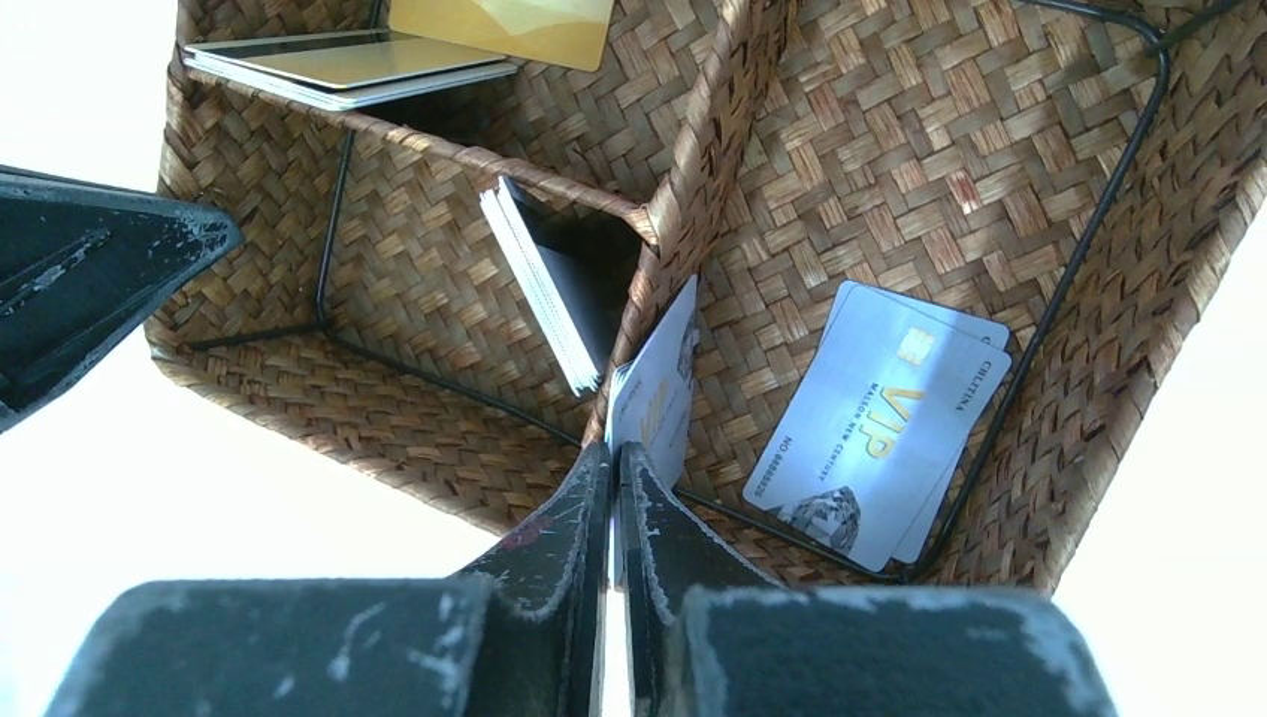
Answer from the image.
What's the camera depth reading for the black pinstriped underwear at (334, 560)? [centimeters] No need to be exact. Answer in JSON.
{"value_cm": null}
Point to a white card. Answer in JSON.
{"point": [661, 380]}
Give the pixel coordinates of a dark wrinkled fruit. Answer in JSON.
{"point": null}
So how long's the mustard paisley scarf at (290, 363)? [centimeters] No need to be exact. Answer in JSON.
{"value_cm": null}
